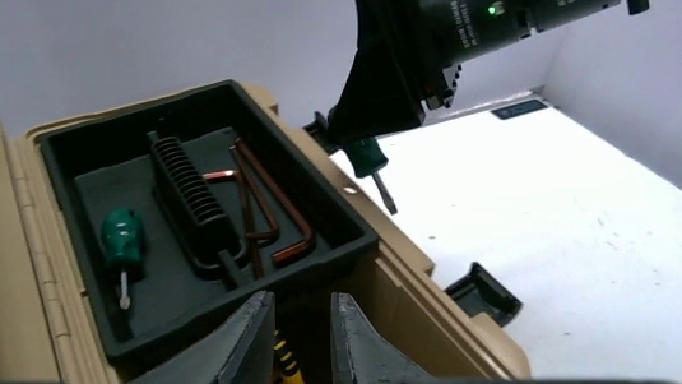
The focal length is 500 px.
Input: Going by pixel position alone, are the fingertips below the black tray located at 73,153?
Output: yep
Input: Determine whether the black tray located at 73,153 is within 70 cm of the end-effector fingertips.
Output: yep
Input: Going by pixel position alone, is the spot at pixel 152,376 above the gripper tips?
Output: nope
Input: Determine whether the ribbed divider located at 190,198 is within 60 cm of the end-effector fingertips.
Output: yep
